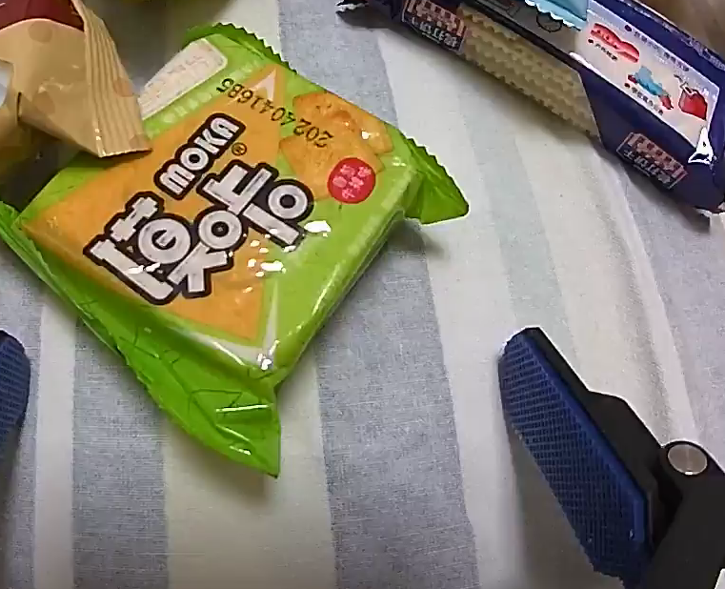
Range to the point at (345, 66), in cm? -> 14.2 cm
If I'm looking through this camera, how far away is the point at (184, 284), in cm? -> 9.4 cm
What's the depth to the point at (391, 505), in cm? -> 10.8 cm
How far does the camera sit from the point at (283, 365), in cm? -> 9.4 cm
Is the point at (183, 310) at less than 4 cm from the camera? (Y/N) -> N
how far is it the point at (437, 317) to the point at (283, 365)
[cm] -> 4.0 cm
